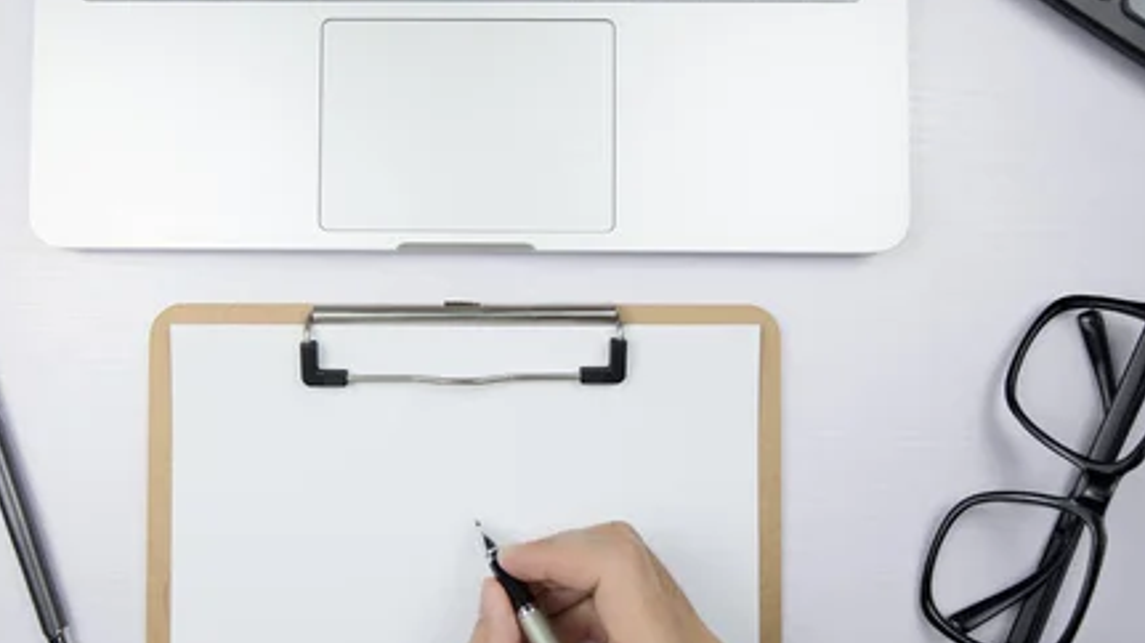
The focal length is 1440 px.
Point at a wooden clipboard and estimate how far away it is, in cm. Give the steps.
Pixel: (628, 320)
Endpoints: (150, 522), (782, 548)
Apparent size = √((782 - 150)² + (548 - 522)²) = 633 px
True size ≈ 22.9 cm
Distance = focal length · true size / apparent size = 1440 · 22.9 / 633 = 52.1 cm
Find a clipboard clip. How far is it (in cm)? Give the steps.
Pixel: (466, 317)
Endpoints: (301, 346), (625, 341)
Apparent size = √((625 - 301)² + (346 - 341)²) = 324 px
True size ≈ 11.6 cm
Distance = focal length · true size / apparent size = 1440 · 11.6 / 324 = 51.6 cm
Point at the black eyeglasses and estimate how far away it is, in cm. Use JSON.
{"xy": [1056, 524], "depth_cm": 52.3}
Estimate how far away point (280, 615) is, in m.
0.521
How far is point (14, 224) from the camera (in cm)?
53.5
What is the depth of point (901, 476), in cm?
52.7
